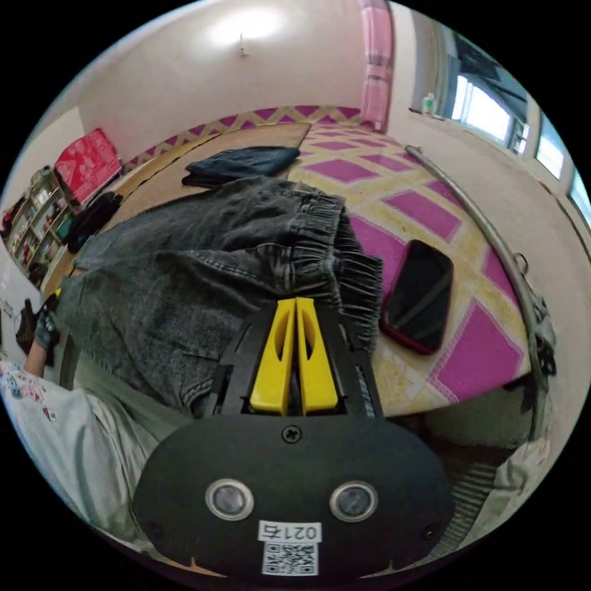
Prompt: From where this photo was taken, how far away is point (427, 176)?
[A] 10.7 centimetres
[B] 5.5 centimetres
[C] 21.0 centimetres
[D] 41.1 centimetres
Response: D

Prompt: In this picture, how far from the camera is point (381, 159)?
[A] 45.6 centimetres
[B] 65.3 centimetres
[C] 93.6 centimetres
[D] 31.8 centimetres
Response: A

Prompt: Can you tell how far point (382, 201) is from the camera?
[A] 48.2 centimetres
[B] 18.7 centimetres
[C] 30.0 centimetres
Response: C

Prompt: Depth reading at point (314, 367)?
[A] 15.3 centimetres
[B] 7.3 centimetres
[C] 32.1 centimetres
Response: B

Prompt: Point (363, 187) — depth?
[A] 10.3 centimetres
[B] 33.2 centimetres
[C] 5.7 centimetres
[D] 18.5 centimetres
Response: B

